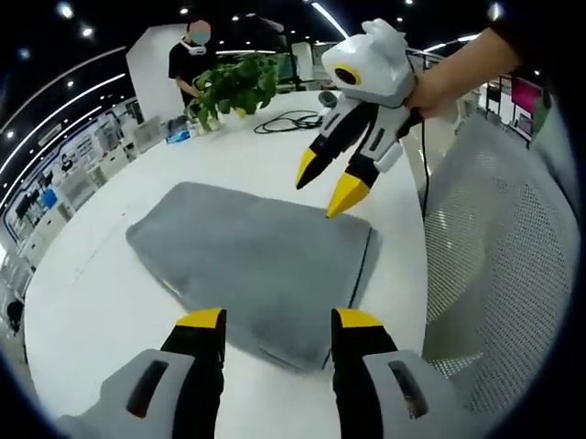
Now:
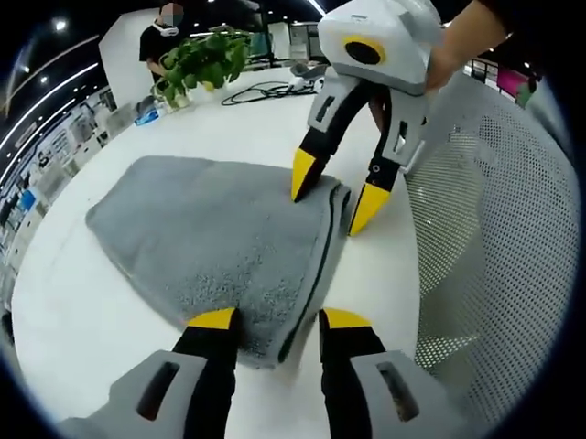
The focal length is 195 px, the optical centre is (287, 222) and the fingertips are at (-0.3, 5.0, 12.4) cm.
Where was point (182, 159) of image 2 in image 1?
[224, 190]
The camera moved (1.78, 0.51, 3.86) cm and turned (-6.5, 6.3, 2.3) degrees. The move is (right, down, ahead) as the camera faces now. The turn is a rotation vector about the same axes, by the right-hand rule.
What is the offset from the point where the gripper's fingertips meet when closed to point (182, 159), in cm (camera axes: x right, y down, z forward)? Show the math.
Same point in image 1: (224, 190)
Lens distortion: too large to triangulate
Estimated depth ≈ 25.0 cm
Right of the camera ≈ -15.6 cm
Down from the camera ≈ -9.4 cm
From the fingertips = (right, down, depth) − fingertips = (-15.6, -9.4, 25.0) − (-0.3, 5.0, 12.4) = (-15.3, -14.4, 12.6) cm
If I closed now, would that point be between the fingertips? no
